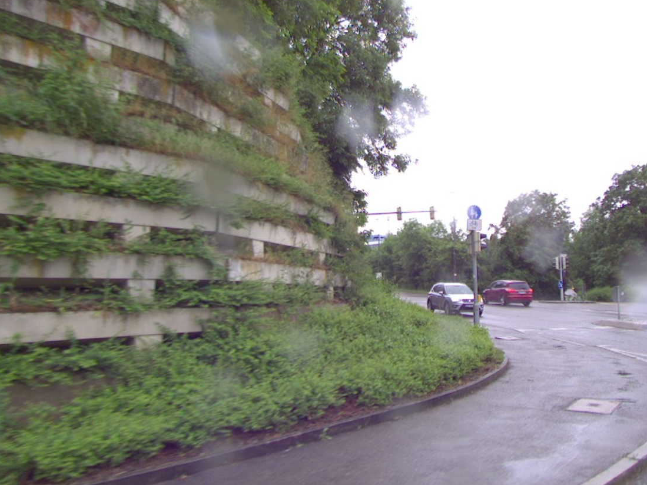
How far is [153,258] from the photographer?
21.6 feet

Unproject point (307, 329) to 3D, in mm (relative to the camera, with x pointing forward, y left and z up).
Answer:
(7704, 215, -1110)

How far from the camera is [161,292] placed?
6.63 metres

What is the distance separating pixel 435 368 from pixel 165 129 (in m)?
4.43

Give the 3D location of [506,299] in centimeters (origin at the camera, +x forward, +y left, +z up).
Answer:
(3683, -1174, -357)

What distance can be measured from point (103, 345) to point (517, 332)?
14.0m

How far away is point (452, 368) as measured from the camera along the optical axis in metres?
7.92

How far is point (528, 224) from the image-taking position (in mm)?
64710

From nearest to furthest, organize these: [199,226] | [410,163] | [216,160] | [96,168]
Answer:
[96,168]
[199,226]
[216,160]
[410,163]

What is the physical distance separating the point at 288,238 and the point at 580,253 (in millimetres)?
58514

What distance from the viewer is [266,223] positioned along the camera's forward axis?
8.54m

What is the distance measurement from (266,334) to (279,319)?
1.55 feet

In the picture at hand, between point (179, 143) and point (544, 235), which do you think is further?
point (544, 235)

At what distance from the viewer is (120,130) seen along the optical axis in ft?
22.0

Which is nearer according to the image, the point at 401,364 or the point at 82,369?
the point at 82,369

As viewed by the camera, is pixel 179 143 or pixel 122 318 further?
pixel 179 143

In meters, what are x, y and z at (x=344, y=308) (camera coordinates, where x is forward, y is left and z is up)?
(9.80, -0.35, -1.07)

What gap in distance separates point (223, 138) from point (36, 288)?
3233 millimetres

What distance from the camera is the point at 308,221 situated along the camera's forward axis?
1027 centimetres

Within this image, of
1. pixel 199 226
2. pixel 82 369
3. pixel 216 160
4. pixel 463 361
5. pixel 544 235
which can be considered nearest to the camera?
pixel 82 369

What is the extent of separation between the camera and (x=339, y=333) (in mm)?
7893

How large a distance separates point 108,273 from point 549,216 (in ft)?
195

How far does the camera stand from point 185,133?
294 inches
